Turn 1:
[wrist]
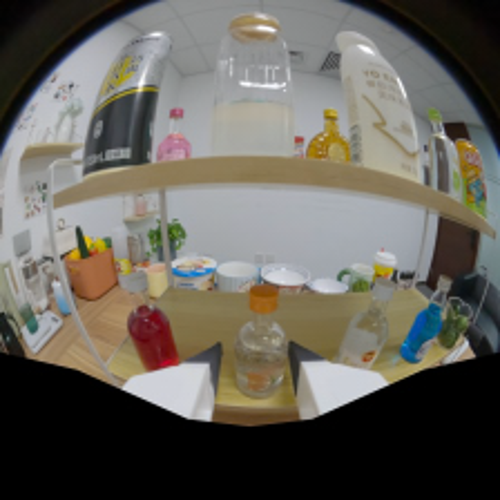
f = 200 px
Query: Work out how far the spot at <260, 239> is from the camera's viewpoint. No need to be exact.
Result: Approx. 200 cm
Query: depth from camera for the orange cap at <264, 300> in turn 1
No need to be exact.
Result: Approx. 10 cm
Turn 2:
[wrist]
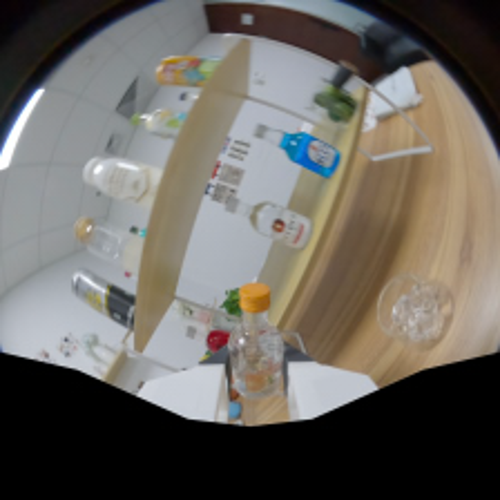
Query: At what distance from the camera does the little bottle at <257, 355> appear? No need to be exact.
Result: Approx. 10 cm
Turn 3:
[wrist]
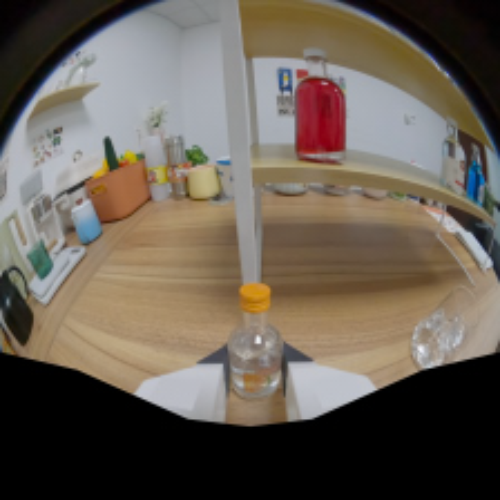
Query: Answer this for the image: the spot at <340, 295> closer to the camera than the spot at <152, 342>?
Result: No
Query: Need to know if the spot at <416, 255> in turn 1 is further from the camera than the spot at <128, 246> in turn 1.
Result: Yes
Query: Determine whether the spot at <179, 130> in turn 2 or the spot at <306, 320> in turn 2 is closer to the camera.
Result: The spot at <179, 130> in turn 2
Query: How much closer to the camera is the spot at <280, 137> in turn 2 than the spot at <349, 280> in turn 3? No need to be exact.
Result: 5 cm
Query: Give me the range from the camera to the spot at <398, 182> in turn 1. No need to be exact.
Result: Approx. 6 cm
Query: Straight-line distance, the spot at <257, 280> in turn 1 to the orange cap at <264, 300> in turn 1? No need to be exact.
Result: Approx. 46 cm
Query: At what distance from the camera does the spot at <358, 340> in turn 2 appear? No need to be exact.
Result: Approx. 26 cm
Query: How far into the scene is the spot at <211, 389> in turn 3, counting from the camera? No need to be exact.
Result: Approx. 7 cm
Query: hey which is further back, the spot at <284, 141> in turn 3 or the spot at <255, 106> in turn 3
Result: The spot at <284, 141> in turn 3
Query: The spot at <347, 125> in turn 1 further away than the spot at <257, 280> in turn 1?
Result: Yes
